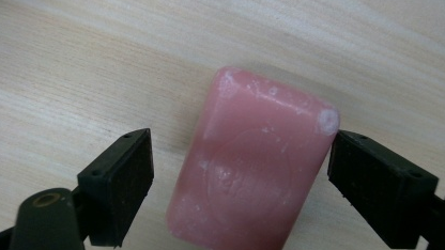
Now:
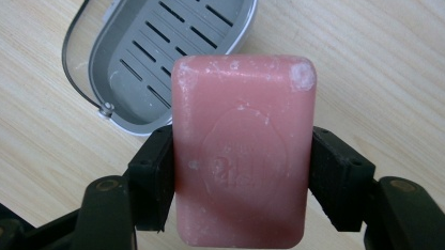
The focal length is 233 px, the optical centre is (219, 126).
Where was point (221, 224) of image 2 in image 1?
moved
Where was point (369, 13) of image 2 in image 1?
out of view
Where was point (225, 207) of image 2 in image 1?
moved
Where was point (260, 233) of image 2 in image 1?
moved
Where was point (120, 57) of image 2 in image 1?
out of view
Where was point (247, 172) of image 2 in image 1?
moved
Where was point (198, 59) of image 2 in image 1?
moved
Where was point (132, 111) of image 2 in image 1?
out of view
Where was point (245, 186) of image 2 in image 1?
moved
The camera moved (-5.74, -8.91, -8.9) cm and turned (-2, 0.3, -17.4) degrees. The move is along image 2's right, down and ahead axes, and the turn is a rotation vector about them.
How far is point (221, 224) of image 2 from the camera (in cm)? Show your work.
Same point in image 1: it moved, so can't triangulate
Estimated depth: about 8.4 cm
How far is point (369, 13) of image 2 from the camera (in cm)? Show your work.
Same point in image 1: out of view, so can't triangulate
Estimated depth: about 17.1 cm
